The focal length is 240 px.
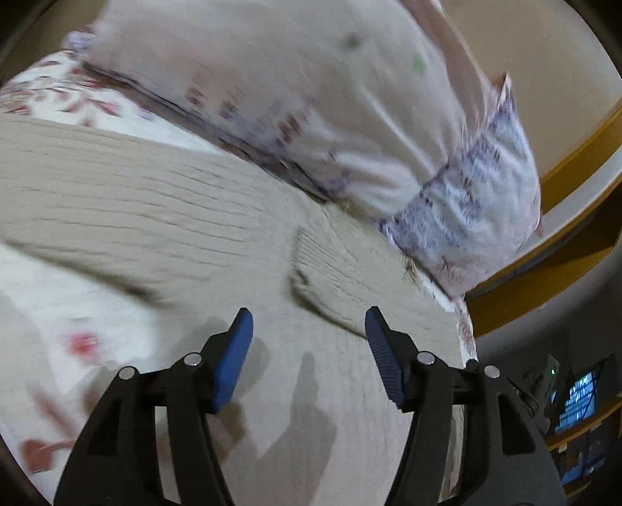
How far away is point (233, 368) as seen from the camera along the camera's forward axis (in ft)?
0.27

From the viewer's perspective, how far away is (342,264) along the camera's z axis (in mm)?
255

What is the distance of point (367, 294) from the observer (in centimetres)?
26.1

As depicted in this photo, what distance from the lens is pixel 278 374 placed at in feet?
0.45

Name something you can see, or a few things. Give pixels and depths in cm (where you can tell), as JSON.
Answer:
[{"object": "beige knitted sweater", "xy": [163, 202], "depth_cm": 14.1}, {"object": "pillows", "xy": [350, 116], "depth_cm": 20.5}, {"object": "flowered bedspread", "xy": [55, 311]}]

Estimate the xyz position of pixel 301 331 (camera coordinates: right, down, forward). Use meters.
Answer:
(-0.006, 0.057, 0.171)

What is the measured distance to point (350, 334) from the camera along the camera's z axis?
0.21 metres

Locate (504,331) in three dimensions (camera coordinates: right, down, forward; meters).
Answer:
(1.600, 0.629, 1.389)

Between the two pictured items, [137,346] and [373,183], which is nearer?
[137,346]

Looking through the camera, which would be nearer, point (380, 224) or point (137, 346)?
point (137, 346)

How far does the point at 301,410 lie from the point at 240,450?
2.04 inches

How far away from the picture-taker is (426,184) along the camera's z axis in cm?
36.7

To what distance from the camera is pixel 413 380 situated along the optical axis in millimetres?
67

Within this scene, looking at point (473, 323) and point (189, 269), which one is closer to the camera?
point (189, 269)

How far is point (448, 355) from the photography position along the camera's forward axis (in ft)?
1.17

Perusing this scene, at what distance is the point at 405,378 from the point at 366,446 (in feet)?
0.47

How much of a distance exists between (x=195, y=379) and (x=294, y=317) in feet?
0.36

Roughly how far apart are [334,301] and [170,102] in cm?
26.5
